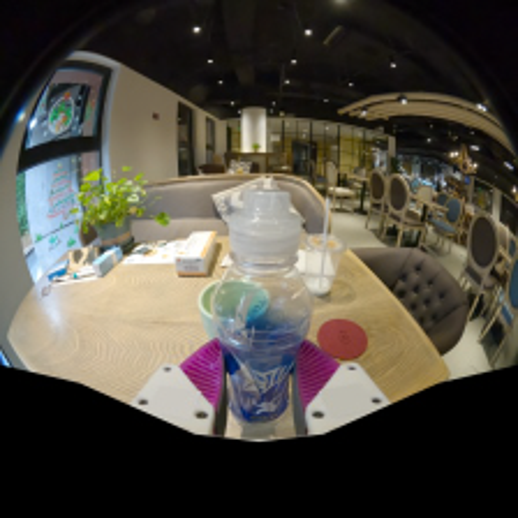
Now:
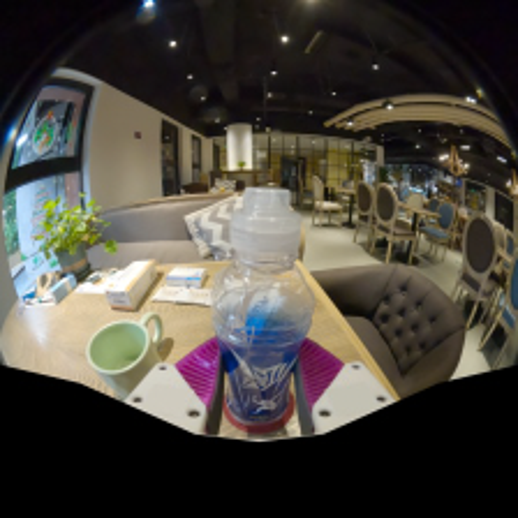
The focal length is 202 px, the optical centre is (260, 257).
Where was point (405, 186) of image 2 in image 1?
[415, 177]
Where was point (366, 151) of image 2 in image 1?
[378, 140]
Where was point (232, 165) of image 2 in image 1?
[246, 147]
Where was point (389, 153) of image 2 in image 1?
[400, 144]
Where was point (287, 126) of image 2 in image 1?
[301, 111]
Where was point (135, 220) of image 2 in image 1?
[160, 198]
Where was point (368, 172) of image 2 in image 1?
[379, 160]
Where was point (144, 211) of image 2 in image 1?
[171, 189]
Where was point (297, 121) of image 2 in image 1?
[311, 107]
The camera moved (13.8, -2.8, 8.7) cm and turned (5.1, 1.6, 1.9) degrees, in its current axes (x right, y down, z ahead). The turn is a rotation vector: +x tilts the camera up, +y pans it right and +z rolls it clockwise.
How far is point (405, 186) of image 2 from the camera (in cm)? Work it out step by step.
Match in image 1: (415, 177)
Lens distortion: too large to triangulate
Estimated depth: about 465.2 cm
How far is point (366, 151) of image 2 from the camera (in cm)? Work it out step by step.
Match in image 1: (378, 140)
Lens distortion: too large to triangulate
Estimated depth: about 545.8 cm
